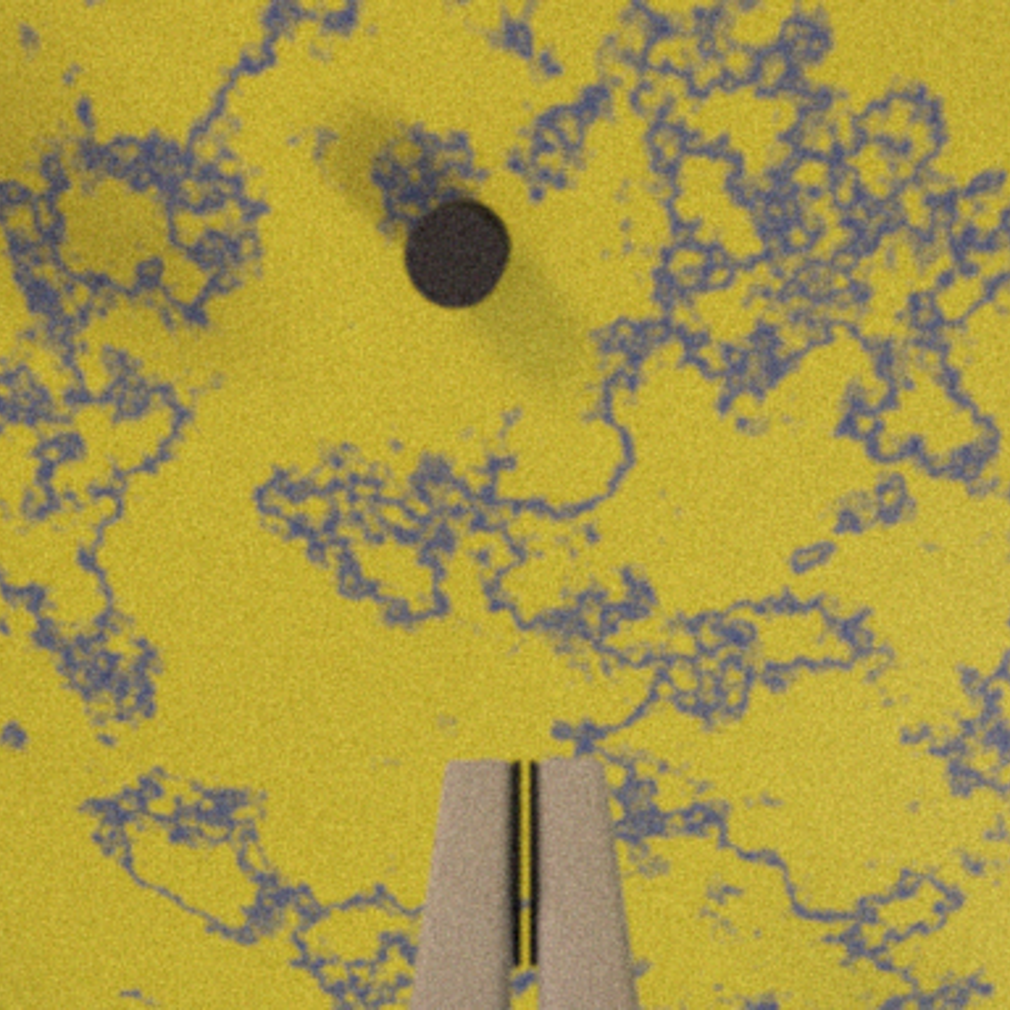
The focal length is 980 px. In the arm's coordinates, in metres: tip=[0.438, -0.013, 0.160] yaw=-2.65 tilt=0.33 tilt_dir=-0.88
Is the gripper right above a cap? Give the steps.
Cap: at (458, 253)
Where the gripper would land: (546, 589)
Gap right in the image ≈ -0.013 m
Gap up in the image ≈ 0.065 m
Image right, in the arm's axes = (cos(yaw), sin(yaw)) = (cos(-2.65), sin(-2.65)) = (-0.882, -0.472)
Image up, in the arm's axes = (-sin(yaw), cos(yaw)) = (0.472, -0.882)
Move = gap right × image right + gap up × image up = -0.013 × (-0.882, -0.472) + 0.065 × (0.472, -0.882) = (0.042, -0.051) m
New position = tip + move = (0.438, -0.013) + (0.042, -0.051) = (0.480, -0.064) m
Distance to move = √(0.042² + (-0.051)²) = 0.066 m
Lined up (within 0.02 m)? 0.066 ≥ 0.02, so no
